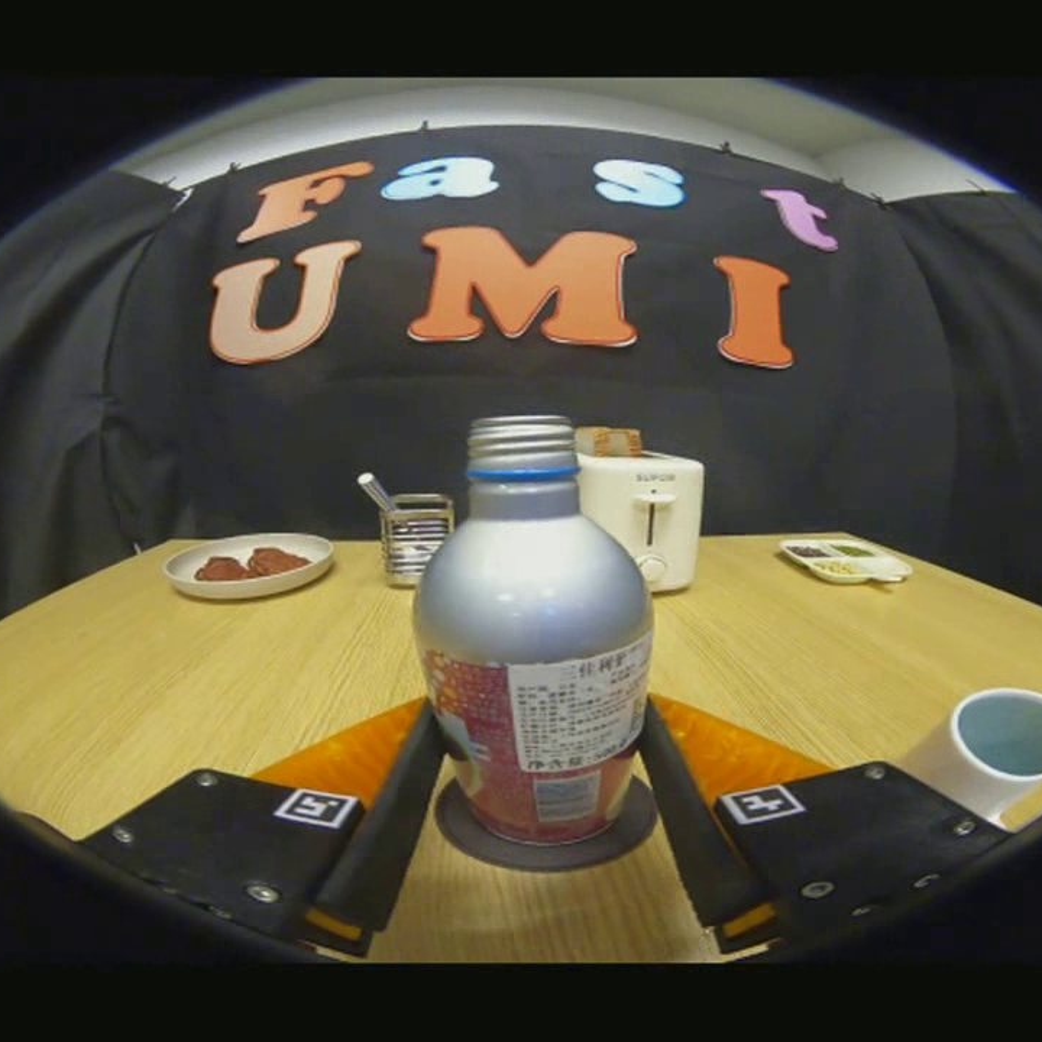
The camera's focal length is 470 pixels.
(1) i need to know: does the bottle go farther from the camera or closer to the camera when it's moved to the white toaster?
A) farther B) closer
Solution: A
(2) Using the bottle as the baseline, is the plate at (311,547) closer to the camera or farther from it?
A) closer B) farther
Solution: B
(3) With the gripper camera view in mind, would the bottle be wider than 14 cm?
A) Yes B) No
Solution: B
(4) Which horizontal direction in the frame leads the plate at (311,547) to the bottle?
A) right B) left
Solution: A
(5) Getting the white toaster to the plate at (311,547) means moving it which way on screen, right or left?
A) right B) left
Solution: B
